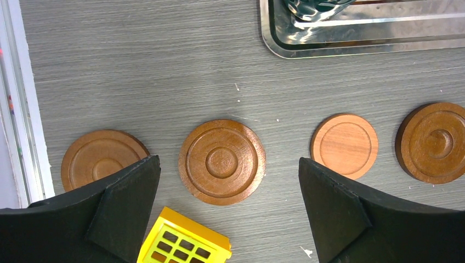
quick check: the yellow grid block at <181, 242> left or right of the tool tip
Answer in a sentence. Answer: In the photo, the yellow grid block at <181, 242> is found to the left of the gripper.
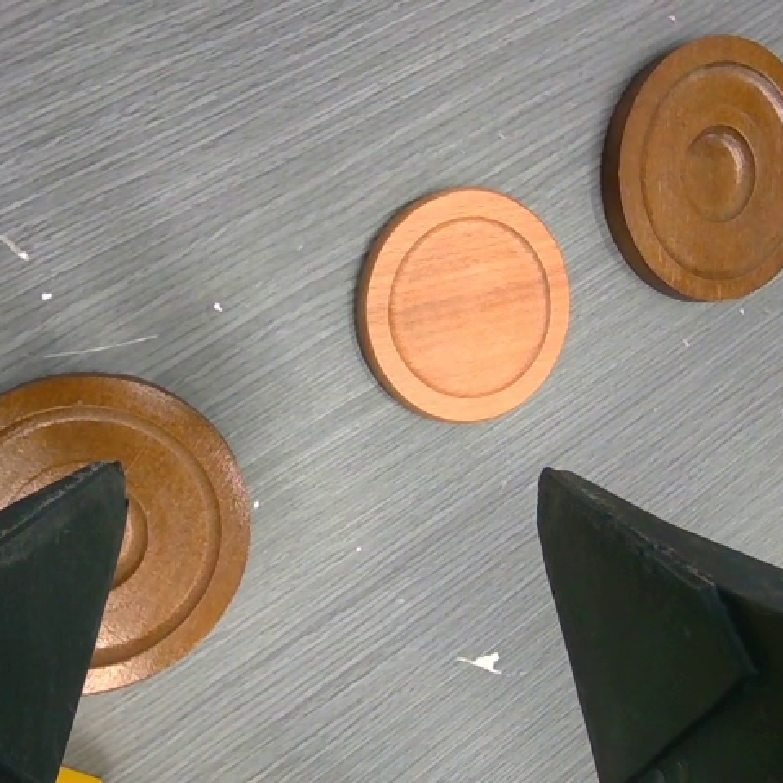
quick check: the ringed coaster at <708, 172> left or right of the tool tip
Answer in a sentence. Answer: In the photo, the ringed coaster at <708, 172> is found to the right of the gripper.
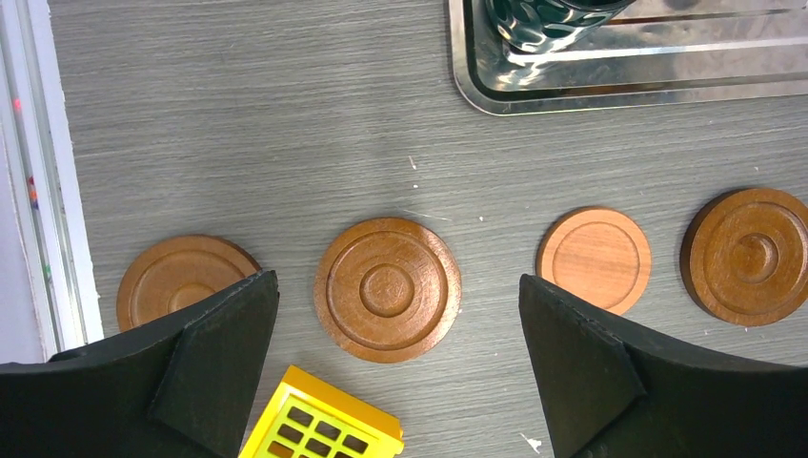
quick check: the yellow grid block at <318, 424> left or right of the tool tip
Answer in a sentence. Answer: In the photo, the yellow grid block at <318, 424> is found to the left of the gripper.
